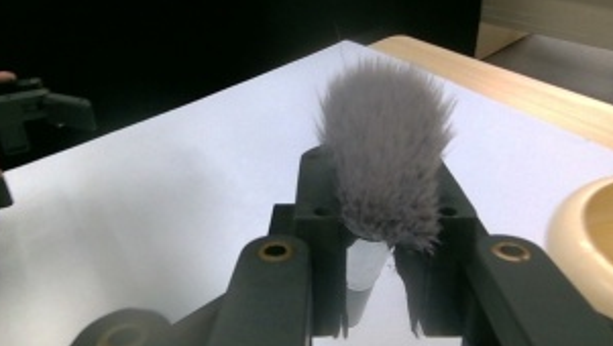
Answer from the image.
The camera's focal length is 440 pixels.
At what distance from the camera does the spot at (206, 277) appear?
about 348 mm
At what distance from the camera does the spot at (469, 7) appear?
about 1286 mm
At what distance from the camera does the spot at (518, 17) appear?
about 1583 mm
